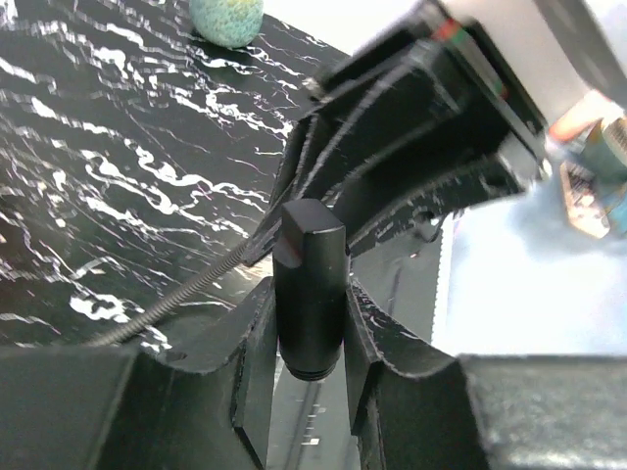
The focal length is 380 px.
Prompt: Can you tell me which is farther away, the short black fitting or the thin ribbed hose? Tell me briefly.
Response: the thin ribbed hose

Prompt: What would the short black fitting measure tip to tip (m)? Answer in a sentence.
Response: I'd guess 0.064m.

Prompt: For my lab report, what is the width of the short black fitting (m)? Tell me briefly.
Response: About 0.022m, judging by the image.

